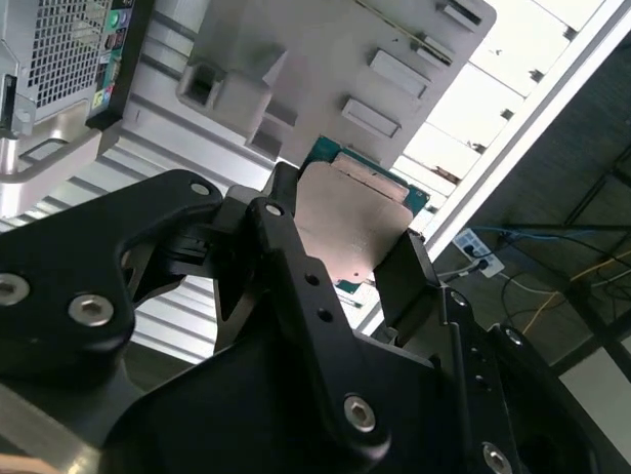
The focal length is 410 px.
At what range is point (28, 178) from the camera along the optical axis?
270mm

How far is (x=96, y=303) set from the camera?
0.211ft

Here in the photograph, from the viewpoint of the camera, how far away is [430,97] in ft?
1.222

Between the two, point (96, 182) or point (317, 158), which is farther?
point (96, 182)

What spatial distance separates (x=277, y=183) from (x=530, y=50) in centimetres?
33.7

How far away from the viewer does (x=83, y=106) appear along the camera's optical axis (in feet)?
1.092

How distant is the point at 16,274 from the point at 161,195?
0.127 ft

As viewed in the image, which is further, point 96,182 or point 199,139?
point 96,182

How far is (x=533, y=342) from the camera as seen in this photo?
1.681 meters

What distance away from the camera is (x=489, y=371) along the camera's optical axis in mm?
91

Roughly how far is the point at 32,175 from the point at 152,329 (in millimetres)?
335

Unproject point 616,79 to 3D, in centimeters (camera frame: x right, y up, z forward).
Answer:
(85.1, 44.5, 112.4)

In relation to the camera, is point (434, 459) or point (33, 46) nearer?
point (434, 459)

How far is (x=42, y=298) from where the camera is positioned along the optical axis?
0.061 metres

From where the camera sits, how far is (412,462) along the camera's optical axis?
68mm

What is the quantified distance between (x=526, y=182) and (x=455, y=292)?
4.399ft

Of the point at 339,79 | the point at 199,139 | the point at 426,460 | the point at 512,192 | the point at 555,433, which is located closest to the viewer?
the point at 426,460

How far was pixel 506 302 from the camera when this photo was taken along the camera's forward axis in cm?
157.0

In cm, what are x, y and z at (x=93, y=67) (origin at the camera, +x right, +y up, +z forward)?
(-17.6, 13.5, 31.9)

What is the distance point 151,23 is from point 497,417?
1.312ft

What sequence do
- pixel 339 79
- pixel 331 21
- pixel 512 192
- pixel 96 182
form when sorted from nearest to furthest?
pixel 331 21 < pixel 339 79 < pixel 96 182 < pixel 512 192

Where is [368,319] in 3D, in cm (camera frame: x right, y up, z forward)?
(6.9, -10.8, 53.4)

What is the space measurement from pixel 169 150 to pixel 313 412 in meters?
0.405
